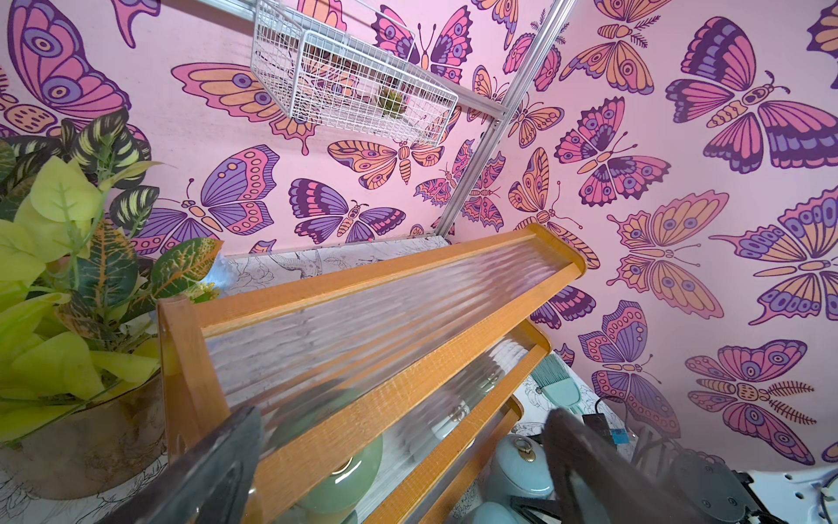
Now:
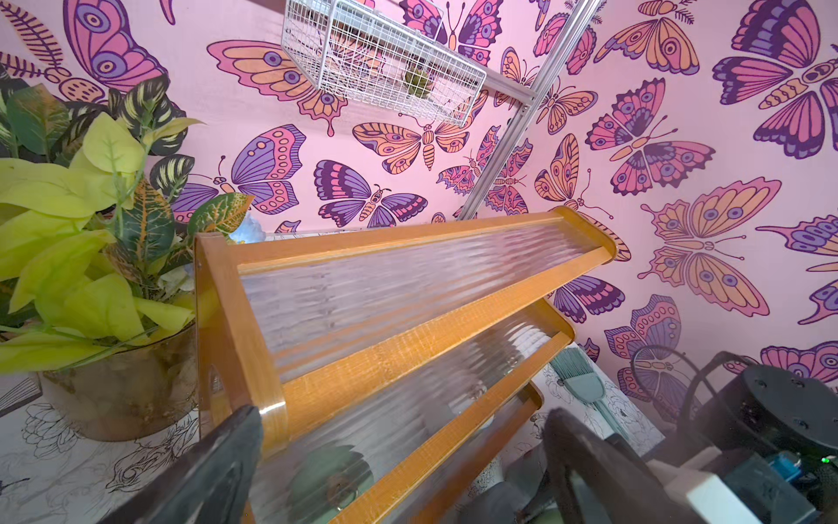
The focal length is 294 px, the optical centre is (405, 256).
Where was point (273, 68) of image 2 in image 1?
[243, 90]
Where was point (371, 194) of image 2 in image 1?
[348, 210]
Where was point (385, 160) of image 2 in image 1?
[362, 176]
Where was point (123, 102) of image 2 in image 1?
[77, 139]
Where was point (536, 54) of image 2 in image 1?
[505, 71]
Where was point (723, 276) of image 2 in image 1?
[683, 282]
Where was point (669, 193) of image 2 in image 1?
[632, 204]
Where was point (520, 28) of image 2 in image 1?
[490, 47]
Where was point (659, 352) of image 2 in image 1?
[629, 355]
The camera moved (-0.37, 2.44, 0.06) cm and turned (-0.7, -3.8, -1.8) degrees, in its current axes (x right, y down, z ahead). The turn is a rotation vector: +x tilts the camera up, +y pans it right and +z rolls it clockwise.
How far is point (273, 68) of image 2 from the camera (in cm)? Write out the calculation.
In image 1: (243, 90)
Lens distortion: small, but non-square pixels can throw off triangulation
Depth by eye: about 45.6 cm
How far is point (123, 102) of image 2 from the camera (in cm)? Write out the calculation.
In image 1: (77, 139)
Lens distortion: small, but non-square pixels can throw off triangulation
Depth by eye: about 25.0 cm
